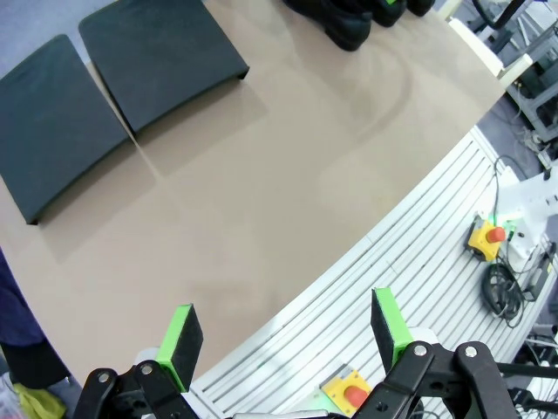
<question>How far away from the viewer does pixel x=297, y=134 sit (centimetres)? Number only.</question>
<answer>54.3</answer>
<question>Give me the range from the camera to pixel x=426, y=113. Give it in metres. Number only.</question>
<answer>0.611</answer>
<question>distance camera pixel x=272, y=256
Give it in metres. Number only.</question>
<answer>0.488</answer>
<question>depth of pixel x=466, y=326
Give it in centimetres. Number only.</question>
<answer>66.6</answer>
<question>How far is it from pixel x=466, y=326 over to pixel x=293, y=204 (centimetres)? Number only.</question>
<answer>55.9</answer>
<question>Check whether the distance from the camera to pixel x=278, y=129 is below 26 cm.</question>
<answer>no</answer>
